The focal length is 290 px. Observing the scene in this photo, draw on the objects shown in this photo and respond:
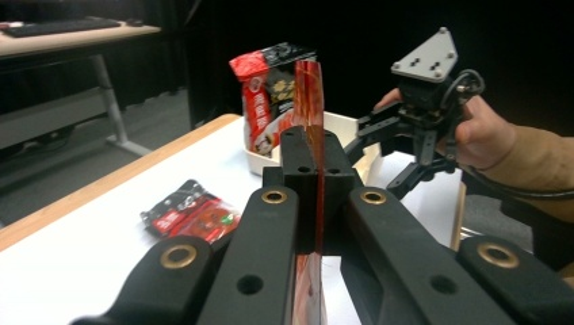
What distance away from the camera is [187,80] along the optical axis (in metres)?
1.54

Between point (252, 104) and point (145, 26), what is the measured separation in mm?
1284

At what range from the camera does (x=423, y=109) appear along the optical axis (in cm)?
31.4

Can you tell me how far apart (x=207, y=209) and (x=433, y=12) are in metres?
0.78

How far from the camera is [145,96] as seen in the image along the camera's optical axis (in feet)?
7.99

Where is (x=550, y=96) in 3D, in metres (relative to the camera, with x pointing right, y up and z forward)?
(0.638, 0.160, 0.706)

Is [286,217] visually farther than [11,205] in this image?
No

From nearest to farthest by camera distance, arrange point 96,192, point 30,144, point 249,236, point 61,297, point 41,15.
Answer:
1. point 249,236
2. point 61,297
3. point 96,192
4. point 41,15
5. point 30,144

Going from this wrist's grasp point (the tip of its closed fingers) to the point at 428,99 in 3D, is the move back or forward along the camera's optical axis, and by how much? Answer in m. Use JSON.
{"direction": "forward", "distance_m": 0.185}

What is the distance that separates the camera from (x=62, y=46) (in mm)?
1035

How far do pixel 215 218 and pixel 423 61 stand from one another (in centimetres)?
32.0

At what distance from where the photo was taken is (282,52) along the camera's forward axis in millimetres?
465

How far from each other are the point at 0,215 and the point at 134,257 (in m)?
1.49

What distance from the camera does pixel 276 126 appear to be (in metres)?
0.52

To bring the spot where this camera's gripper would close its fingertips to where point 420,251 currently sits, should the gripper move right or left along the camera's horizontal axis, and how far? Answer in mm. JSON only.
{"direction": "right", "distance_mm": 21}

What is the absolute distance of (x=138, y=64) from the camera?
7.508 feet

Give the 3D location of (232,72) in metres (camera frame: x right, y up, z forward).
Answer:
(-0.287, 0.474, 1.539)

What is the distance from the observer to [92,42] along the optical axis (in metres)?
1.11

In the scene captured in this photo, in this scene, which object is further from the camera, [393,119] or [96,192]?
[96,192]

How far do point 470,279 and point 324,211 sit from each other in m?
0.04

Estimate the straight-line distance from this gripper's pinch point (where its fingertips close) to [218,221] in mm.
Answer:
329

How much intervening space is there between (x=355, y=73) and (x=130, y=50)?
75.92 inches

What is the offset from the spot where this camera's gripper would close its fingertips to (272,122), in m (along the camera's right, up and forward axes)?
(-0.029, 0.065, 0.404)

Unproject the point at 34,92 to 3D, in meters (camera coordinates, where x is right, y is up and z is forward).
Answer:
(-1.503, 0.418, 1.735)

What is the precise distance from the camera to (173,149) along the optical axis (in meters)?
0.63

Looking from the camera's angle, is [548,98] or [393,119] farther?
[548,98]

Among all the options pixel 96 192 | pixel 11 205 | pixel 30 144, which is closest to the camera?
pixel 96 192
